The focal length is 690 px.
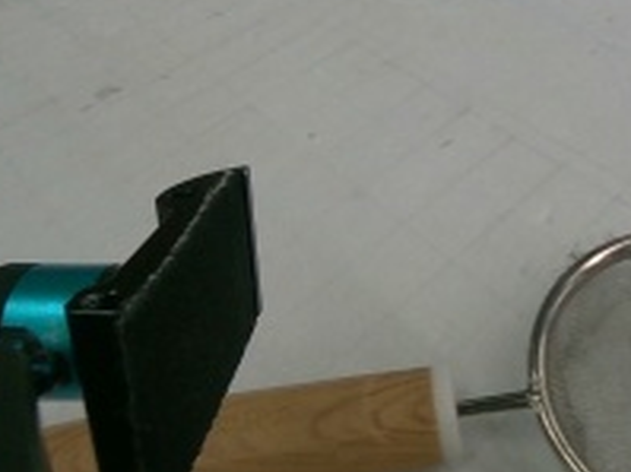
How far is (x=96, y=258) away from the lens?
211 mm

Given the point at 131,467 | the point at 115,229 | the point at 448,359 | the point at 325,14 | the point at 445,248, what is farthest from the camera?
the point at 325,14

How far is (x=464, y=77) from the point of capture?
0.759ft

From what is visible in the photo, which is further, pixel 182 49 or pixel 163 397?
pixel 182 49

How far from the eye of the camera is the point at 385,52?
248 millimetres

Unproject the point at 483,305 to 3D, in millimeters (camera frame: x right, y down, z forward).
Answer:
(43, 18, 173)

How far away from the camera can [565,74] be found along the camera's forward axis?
0.22 meters

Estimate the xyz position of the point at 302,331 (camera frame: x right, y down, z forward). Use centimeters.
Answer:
(-0.2, 2.4, 18.1)

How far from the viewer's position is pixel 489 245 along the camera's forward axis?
185 mm

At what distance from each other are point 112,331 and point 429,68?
192mm

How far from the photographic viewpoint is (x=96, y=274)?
81 mm

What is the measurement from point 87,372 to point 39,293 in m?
0.01

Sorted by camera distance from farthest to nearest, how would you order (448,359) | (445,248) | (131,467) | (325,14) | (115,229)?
(325,14), (115,229), (445,248), (448,359), (131,467)

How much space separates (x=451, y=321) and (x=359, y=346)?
2.4 cm

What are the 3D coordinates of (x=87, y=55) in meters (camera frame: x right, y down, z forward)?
(-0.088, -0.071, 0.280)

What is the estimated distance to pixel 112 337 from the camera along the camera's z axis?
6.9 cm

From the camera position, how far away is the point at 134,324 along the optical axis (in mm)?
71

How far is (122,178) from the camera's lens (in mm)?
231

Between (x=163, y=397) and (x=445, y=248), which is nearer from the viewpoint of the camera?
(x=163, y=397)

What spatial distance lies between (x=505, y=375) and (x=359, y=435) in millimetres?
40

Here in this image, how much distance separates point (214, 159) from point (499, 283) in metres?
0.10

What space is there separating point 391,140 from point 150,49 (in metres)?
0.11

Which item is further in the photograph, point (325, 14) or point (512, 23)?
point (325, 14)
